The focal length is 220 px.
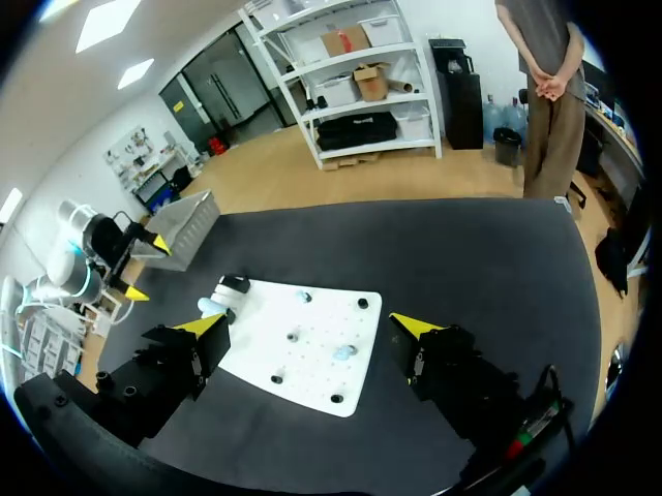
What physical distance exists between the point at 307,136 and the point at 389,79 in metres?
0.95

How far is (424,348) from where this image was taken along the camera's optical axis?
6.6cm

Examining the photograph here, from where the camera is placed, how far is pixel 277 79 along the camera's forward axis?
1.43 meters

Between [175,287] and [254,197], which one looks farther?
[254,197]

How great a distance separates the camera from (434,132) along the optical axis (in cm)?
145.0

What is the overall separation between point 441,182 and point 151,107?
5788mm

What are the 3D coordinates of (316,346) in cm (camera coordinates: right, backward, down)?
(-0.1, -25.1, 13.1)

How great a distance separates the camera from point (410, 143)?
1623 mm

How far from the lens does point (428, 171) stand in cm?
152.7

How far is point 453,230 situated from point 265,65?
3.88 m

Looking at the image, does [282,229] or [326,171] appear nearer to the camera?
[282,229]

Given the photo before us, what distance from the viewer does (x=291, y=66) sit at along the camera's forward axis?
234.0 cm

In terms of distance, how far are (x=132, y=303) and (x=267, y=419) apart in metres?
0.60

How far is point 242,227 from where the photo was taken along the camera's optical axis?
502 mm

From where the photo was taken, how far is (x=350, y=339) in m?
0.24

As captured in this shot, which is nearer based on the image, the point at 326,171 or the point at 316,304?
the point at 316,304

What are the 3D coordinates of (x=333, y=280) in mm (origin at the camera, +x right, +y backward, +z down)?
(24, -314, 57)
